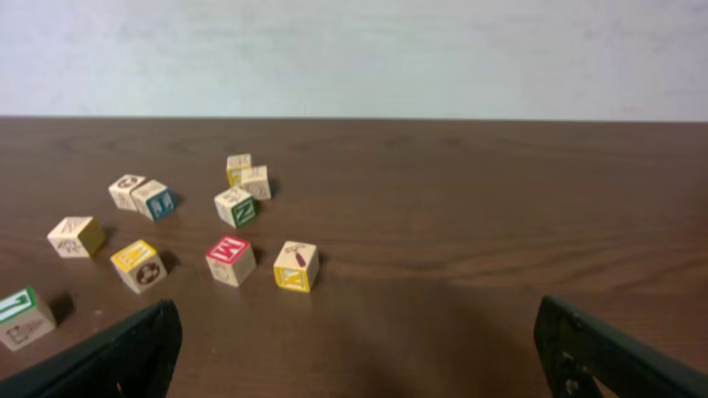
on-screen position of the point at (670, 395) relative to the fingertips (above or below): below
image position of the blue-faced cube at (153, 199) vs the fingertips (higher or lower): higher
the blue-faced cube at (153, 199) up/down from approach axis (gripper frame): 93 mm down
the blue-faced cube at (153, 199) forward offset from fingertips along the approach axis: 280 mm
